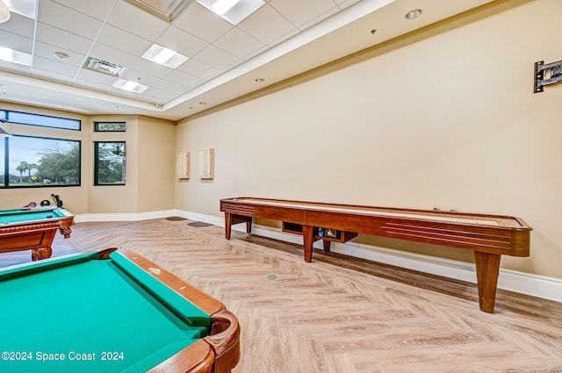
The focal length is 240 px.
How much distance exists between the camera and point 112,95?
18.7 ft

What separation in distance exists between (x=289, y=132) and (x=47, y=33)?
381 centimetres

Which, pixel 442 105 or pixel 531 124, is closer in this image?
pixel 531 124

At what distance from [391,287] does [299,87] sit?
354 cm

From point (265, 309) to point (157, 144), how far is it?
6.76 meters

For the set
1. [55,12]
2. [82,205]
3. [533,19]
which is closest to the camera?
[533,19]

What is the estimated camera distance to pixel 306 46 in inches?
136

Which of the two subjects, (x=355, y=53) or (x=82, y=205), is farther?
(x=82, y=205)

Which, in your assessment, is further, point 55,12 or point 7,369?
point 55,12

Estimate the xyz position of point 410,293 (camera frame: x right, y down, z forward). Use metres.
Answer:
(1.38, 1.14, 2.53)

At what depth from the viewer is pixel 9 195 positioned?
554 cm

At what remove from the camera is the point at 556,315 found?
2.13 metres

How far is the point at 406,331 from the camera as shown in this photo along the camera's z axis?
192 cm

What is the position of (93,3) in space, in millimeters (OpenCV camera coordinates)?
(-2198, -2152, 2791)

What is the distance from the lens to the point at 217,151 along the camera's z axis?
6.10 metres

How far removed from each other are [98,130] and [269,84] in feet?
17.8

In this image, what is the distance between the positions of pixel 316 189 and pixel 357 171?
31.7 inches

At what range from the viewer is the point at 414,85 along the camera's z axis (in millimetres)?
3178

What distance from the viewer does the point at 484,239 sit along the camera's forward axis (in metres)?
2.11

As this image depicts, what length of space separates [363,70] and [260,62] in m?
1.68

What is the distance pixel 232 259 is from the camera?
11.8ft

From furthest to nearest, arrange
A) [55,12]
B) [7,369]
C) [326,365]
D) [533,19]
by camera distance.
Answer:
[55,12]
[533,19]
[326,365]
[7,369]

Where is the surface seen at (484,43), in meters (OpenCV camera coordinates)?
(2.34, -1.65, 2.74)
